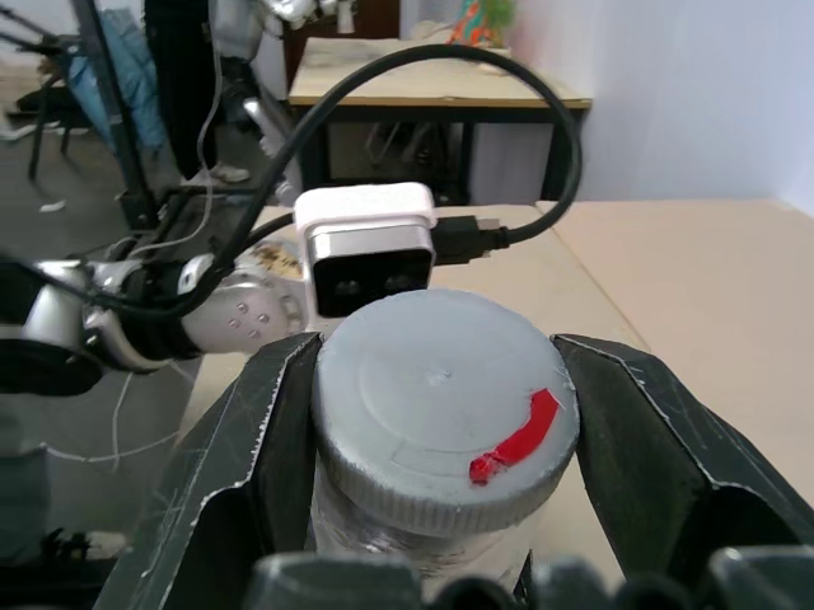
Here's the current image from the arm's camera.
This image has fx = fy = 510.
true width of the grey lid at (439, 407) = 4 cm
